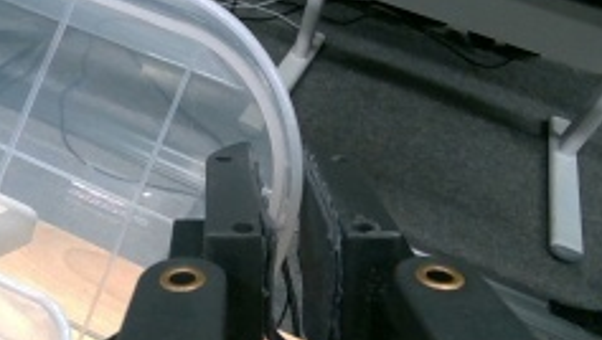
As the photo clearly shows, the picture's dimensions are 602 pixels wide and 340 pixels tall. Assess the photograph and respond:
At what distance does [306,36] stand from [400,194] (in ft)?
1.69

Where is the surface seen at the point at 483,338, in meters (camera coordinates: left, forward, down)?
(-0.020, 0.064, 0.019)

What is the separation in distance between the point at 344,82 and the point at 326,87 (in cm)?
6.2

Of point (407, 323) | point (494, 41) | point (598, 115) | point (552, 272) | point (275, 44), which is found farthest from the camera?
point (494, 41)

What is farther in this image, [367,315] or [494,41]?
[494,41]

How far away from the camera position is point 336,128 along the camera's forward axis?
4.789ft

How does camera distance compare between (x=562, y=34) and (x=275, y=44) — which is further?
(x=275, y=44)

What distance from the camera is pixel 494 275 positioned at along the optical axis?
1259 mm

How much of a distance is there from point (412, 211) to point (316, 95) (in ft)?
1.40

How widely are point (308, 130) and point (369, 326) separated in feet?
4.43

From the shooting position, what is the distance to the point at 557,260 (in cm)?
133.3

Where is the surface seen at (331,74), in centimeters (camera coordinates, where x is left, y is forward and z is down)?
(-8.4, 160.8, -27.6)

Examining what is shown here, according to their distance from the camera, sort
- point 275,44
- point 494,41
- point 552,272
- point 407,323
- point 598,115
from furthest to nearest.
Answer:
1. point 494,41
2. point 275,44
3. point 598,115
4. point 552,272
5. point 407,323

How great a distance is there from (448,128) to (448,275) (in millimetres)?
1542

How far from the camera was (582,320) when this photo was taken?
1174mm

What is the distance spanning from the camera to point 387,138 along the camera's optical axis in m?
1.47

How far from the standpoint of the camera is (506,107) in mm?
1687

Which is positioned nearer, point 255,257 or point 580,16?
point 255,257

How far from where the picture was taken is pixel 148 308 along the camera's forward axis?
65mm

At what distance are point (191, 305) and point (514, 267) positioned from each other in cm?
132.5

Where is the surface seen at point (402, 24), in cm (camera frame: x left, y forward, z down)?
(-33.3, 188.3, -48.9)

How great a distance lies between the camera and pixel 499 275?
49.70 inches

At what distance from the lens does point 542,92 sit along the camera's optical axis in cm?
178.1
